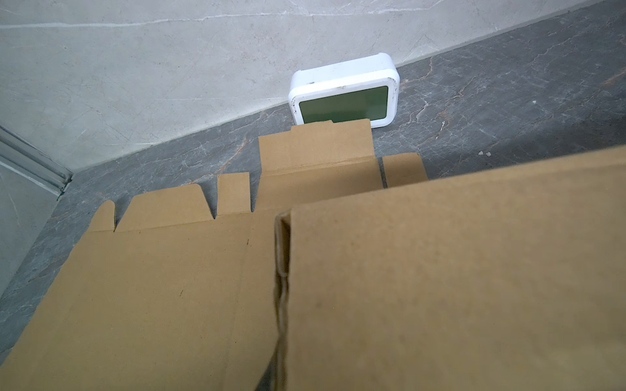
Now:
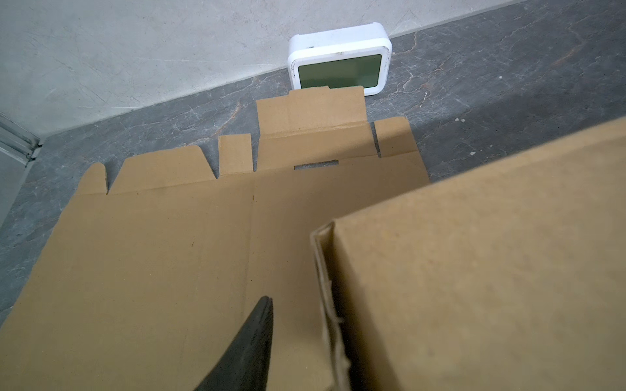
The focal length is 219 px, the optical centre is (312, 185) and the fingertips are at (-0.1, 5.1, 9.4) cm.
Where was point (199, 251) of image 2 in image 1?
[187, 302]
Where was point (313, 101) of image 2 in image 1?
[316, 136]
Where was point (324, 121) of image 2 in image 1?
[327, 157]
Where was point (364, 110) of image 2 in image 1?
[371, 144]
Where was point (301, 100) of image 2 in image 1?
[303, 135]
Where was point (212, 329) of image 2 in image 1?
out of view
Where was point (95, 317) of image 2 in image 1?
[78, 370]
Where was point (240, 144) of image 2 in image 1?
[238, 183]
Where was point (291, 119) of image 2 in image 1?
[294, 155]
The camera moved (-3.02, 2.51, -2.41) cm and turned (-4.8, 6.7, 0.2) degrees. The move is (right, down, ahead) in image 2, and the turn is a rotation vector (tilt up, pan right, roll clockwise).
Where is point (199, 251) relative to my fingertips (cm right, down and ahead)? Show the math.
Match in image 1: (187, 302)
Lens distortion: small
Without the rotation = (187, 302) rotated by (4.8, -6.7, -0.2) degrees = (157, 288)
Parallax in x = 157 - 199 = -42 px
Pixels from centre = 157 - 312 = -155 px
Depth = (focal length * move right - pixels from centre * move ahead) / parallax = (219 * (-3.02) - (-155) * (-2.41)) / (-42) = (-661.38 - 373.55) / (-42) = -1034.93 / (-42) = 24.6 cm
Right of the camera ~ -12.7 cm
Down from the camera ~ 7.0 cm
Offset = (right, down, depth) - fingertips = (-12.7, 7.0, 24.6) - (-0.1, 5.1, 9.4) = (-12.6, 1.9, 15.2) cm
Between the fingers? no
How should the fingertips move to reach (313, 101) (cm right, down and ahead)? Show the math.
Match in image 1: (316, 136)
Lens distortion: small
Without the rotation = (316, 136) rotated by (4.8, -6.7, -0.2) degrees = (290, 116)
Parallax in x = 290 - 313 = -23 px
Pixels from centre = 290 - 312 = -22 px
Depth = (focal length * move right - pixels from centre * move ahead) / parallax = (219 * (-3.02) - (-22) * (-2.41)) / (-23) = (-661.38 - 53.02) / (-23) = -714.4 / (-23) = 31.1 cm
Right of the camera ~ 0.1 cm
Down from the camera ~ -11.0 cm
Offset = (right, down, depth) - fingertips = (0.1, -11.0, 31.1) - (-0.1, 5.1, 9.4) = (0.2, -16.1, 21.7) cm
Between the fingers? no
